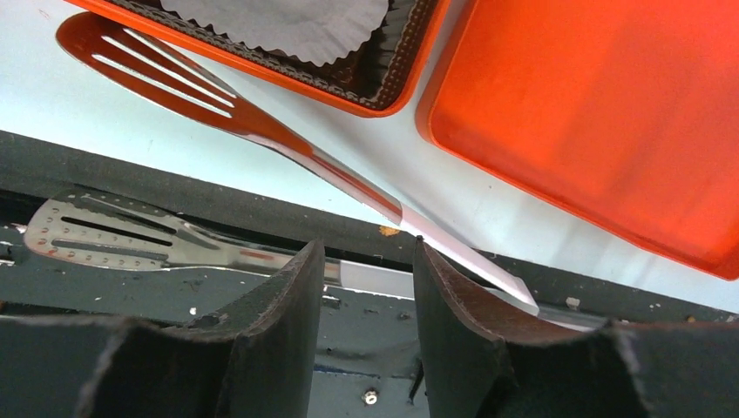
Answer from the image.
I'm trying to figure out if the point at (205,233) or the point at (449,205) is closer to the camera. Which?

point at (205,233)

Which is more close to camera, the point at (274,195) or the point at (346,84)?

point at (346,84)

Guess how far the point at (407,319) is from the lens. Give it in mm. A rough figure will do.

242

